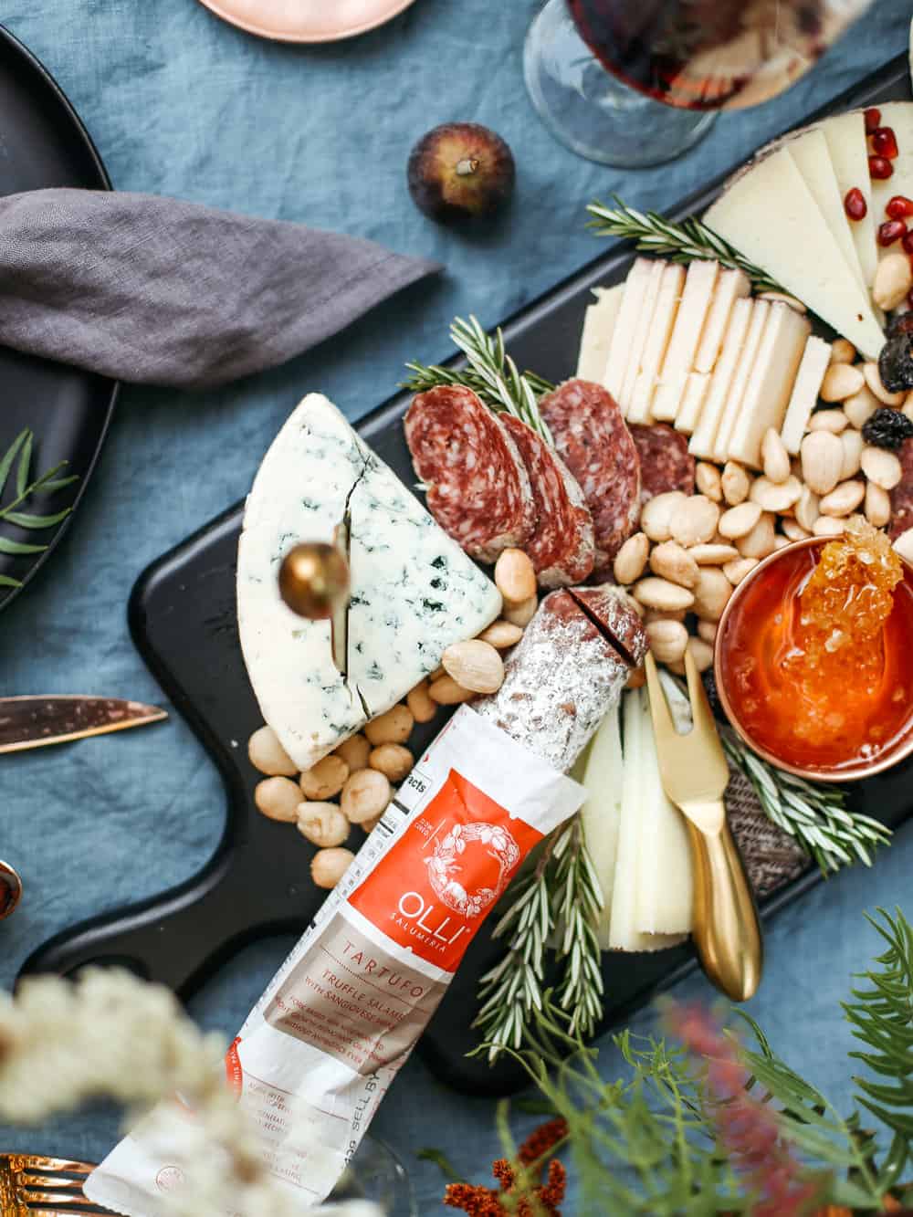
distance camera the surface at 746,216 0.601 meters
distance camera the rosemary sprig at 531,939 0.587 meters
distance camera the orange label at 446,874 0.557 meters
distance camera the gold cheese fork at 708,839 0.580 meters
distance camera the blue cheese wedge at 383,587 0.580 meters
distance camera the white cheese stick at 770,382 0.591 meters
